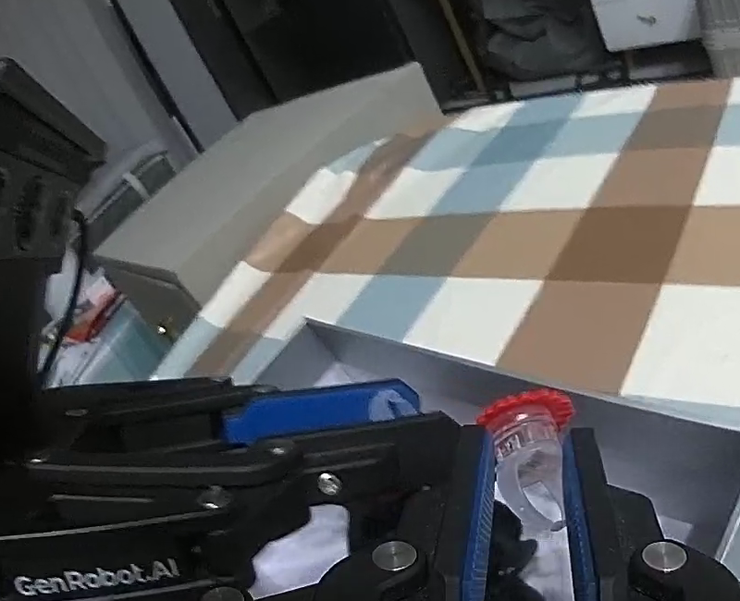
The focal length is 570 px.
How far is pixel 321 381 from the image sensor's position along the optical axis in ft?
0.79

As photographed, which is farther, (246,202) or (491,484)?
(246,202)

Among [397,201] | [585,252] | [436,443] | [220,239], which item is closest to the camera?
[436,443]

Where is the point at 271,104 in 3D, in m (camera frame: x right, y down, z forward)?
(-0.519, -0.938, 2.661)

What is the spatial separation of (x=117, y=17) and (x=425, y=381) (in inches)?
136.02

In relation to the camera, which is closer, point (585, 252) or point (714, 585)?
point (714, 585)

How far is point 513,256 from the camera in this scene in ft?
1.01

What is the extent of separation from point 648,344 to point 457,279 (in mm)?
129

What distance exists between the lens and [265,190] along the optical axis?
20.13 inches

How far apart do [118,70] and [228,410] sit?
11.034 feet

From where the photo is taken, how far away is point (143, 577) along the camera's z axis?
85 mm

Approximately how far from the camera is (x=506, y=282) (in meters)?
0.29

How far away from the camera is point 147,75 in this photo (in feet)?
9.81

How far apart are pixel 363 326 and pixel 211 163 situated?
0.52 metres

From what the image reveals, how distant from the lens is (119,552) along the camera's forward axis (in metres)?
0.08

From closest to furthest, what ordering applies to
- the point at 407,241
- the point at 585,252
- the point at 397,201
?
the point at 585,252
the point at 407,241
the point at 397,201

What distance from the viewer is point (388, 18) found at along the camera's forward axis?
1.82 metres

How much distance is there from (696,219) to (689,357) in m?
0.09

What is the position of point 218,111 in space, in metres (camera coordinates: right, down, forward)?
(-0.868, -0.998, 2.928)

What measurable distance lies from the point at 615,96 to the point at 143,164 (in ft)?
5.36

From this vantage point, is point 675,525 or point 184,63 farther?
point 184,63

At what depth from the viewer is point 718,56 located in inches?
41.02

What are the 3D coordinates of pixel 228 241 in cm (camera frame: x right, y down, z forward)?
(-12.7, -5.0, 49.2)
